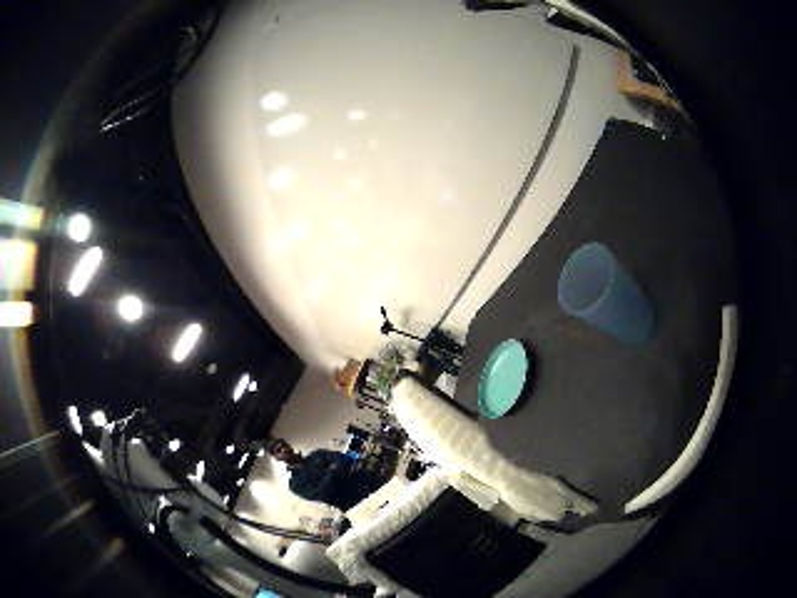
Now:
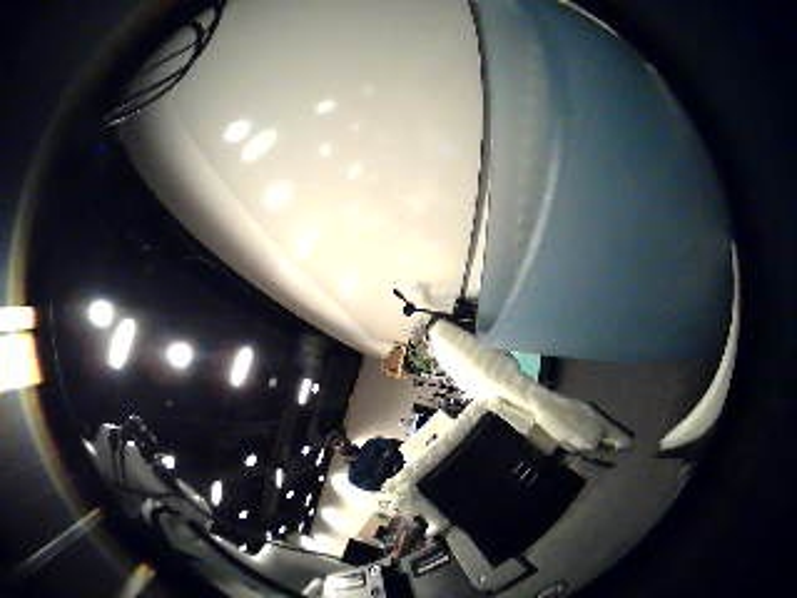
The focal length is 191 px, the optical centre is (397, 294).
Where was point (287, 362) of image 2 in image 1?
[231, 351]
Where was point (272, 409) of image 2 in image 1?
[205, 398]
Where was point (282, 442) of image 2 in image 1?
[208, 434]
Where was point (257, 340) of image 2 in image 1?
[209, 319]
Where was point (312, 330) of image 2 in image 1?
[263, 324]
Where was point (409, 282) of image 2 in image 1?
[391, 304]
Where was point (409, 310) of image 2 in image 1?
[386, 328]
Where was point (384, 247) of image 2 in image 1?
[388, 268]
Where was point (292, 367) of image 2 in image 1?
[235, 358]
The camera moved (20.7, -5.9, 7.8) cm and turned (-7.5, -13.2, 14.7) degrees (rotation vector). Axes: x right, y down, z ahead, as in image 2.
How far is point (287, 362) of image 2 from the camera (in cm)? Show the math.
In image 1: (231, 351)
Lens distortion: too large to triangulate
Estimated depth ≈ 394.7 cm
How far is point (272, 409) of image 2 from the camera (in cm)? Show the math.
In image 1: (205, 398)
Lens distortion: too large to triangulate
Estimated depth ≈ 346.9 cm
